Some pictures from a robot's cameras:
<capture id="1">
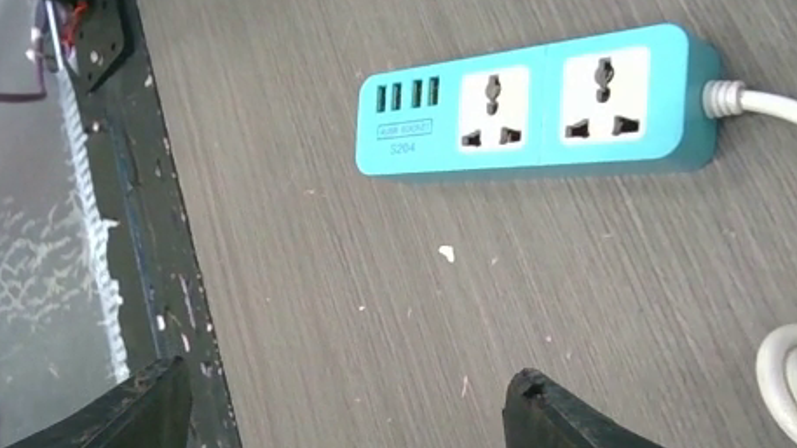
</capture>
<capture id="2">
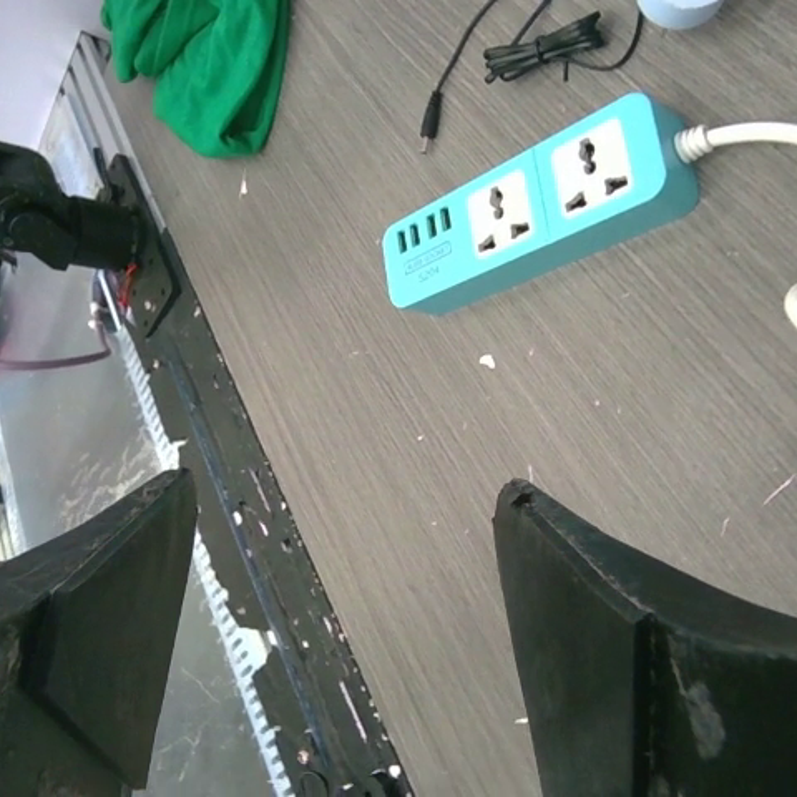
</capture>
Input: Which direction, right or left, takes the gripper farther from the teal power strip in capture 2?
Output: left
